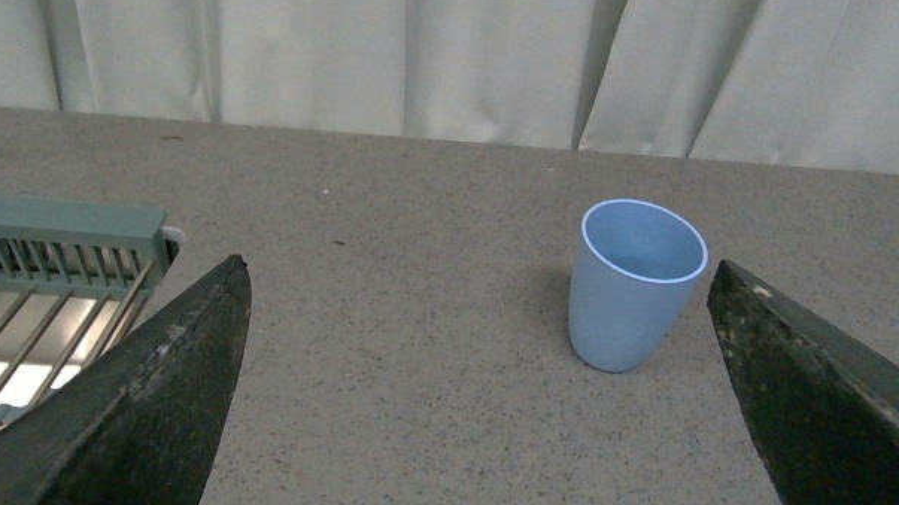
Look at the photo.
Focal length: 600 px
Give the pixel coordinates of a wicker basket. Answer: I can't tell, because I don't see any wicker basket.
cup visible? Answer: yes
